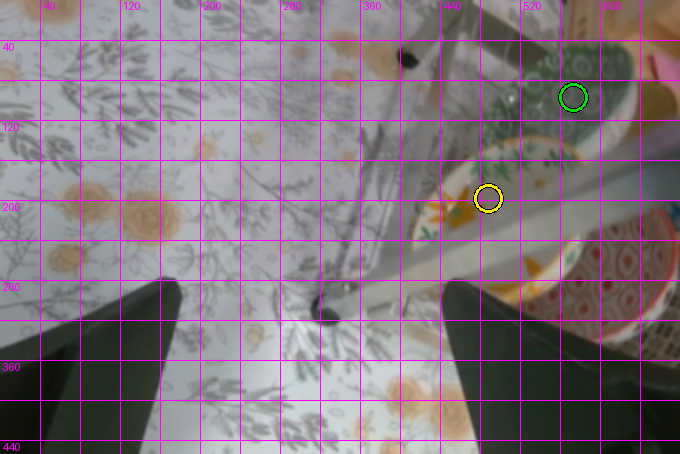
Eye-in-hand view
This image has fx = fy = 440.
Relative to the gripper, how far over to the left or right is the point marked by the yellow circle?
right by 12.6 cm

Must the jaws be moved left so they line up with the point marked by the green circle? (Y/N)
N

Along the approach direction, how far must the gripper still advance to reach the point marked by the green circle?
23.3 cm

